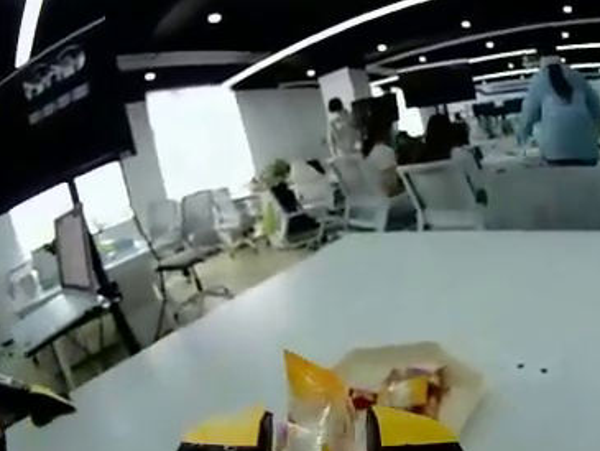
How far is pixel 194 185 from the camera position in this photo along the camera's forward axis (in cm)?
525.1

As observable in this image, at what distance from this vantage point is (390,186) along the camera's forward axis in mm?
2156

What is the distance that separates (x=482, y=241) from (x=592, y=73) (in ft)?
21.724

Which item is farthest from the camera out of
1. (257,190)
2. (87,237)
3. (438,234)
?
(257,190)

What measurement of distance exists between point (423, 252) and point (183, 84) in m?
5.368

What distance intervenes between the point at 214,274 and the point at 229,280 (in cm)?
47.5

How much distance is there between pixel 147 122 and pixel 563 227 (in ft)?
17.177

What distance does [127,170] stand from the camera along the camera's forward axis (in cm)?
450.1

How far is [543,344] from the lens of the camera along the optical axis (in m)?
0.379

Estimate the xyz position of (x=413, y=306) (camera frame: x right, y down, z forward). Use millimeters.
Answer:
(209, 150, 607)

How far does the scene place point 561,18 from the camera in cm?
354.4

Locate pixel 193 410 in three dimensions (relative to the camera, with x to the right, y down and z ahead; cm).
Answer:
(-16.3, 27.1, 44.7)

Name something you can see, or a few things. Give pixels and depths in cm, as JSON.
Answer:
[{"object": "tan container", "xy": [452, 392], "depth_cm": 34.8}]

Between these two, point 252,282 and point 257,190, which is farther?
point 257,190

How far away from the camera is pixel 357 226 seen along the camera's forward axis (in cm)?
227.6

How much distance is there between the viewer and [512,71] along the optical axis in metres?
5.236

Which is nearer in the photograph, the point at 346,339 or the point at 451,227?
the point at 346,339

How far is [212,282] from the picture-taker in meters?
3.673
